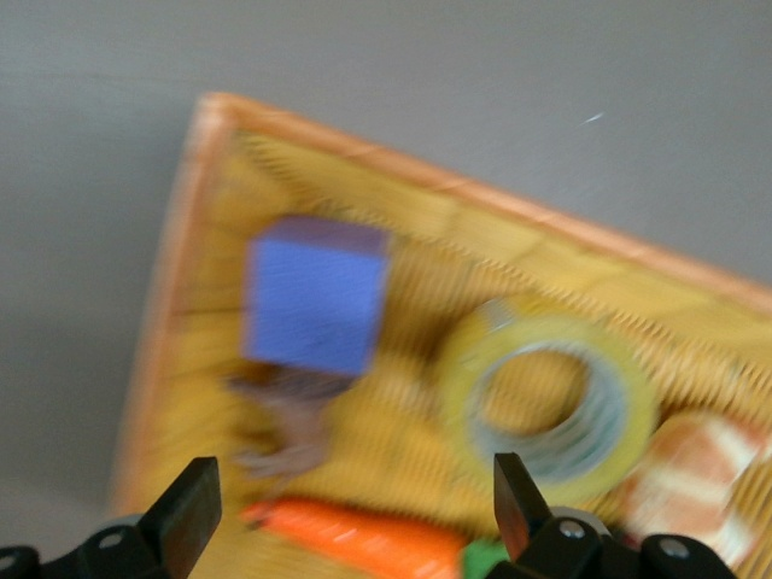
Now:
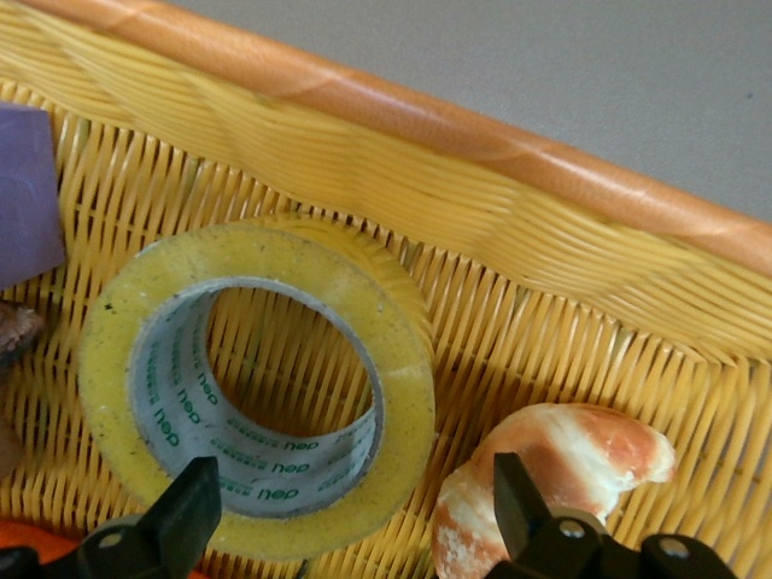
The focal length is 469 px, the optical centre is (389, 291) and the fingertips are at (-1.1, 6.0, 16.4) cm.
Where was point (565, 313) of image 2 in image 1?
[699, 353]
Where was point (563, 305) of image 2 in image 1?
[699, 349]
